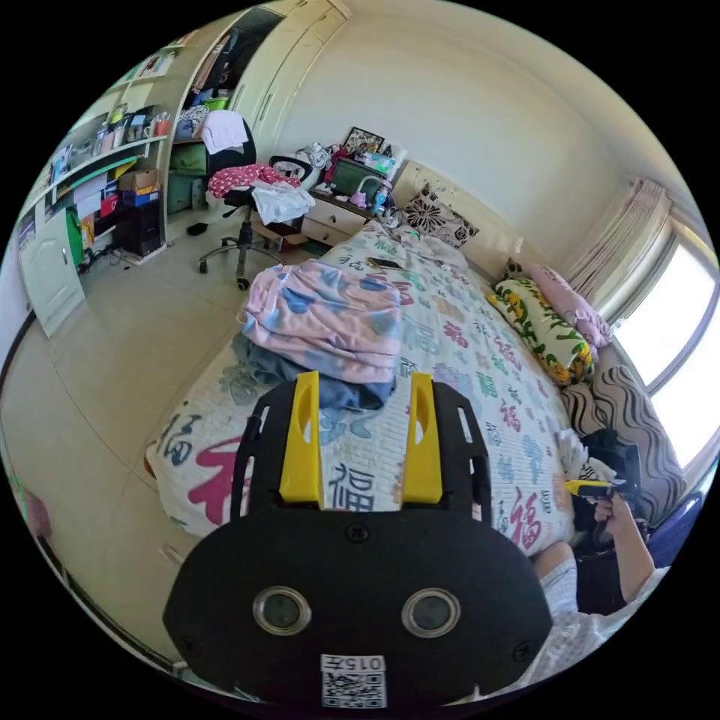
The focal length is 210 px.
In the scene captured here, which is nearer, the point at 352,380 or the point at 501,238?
the point at 352,380

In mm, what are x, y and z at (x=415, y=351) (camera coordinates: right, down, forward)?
(148, -48, 596)

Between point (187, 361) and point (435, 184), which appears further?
point (435, 184)

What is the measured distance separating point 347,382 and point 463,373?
464mm

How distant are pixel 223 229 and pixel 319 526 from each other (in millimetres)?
2327

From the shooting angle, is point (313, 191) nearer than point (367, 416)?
No

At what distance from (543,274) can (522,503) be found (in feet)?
5.694

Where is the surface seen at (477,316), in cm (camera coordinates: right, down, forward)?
(59.8, -27.5, 100.7)

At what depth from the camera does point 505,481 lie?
438mm

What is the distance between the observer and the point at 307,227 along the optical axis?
4.963 feet

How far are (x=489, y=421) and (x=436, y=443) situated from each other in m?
0.596

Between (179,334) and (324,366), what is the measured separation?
1060mm

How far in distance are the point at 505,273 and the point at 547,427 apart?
63.46 inches

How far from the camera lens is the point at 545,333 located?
1060mm

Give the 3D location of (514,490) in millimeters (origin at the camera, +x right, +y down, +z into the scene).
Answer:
(413, 335, 434)

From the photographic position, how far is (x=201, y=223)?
1.339 meters

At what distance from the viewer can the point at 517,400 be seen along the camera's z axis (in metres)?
0.687

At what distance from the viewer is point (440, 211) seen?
1.393 metres

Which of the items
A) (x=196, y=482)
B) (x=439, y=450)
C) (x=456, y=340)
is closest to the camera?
(x=439, y=450)

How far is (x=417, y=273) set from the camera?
1.009m

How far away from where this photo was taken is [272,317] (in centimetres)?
30.4

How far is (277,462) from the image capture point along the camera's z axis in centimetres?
6.9

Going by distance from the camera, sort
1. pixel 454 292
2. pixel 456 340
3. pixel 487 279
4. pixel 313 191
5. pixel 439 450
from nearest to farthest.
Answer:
pixel 439 450 < pixel 456 340 < pixel 454 292 < pixel 313 191 < pixel 487 279
